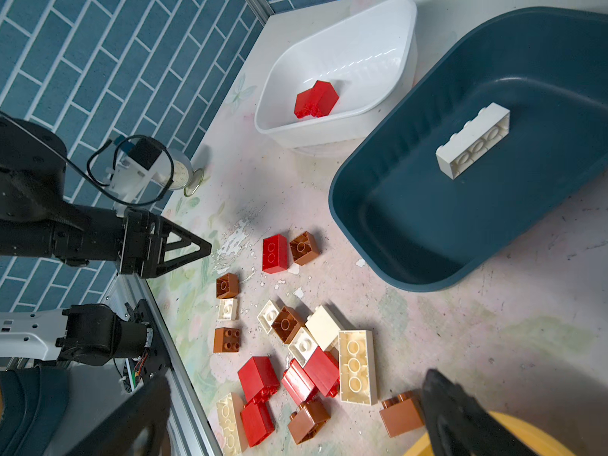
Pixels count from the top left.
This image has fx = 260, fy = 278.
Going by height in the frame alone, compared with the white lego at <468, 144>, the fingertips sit lower.
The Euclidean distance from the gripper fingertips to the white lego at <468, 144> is 27 cm.
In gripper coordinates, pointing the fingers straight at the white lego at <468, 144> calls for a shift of 18 cm right and 5 cm up.
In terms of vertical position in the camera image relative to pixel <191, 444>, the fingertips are further up.
